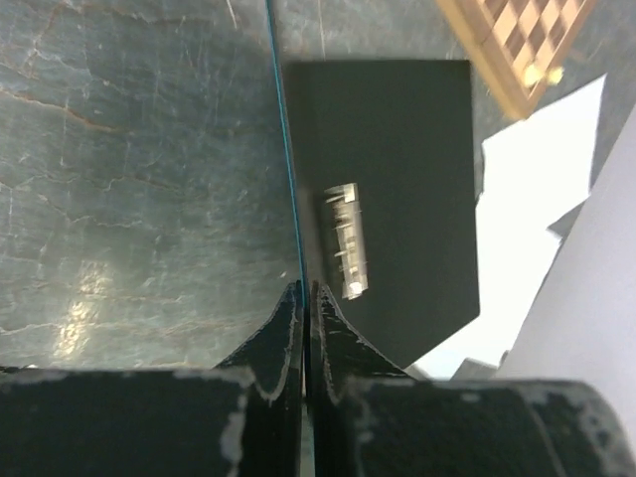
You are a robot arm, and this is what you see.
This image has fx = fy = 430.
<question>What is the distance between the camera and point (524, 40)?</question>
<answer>about 18.8 inches</answer>
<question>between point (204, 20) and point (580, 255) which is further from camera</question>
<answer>point (580, 255)</answer>
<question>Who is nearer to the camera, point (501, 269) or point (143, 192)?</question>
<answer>point (143, 192)</answer>
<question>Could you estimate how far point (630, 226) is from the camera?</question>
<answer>about 29.6 inches</answer>
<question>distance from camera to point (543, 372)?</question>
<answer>about 30.8 inches</answer>
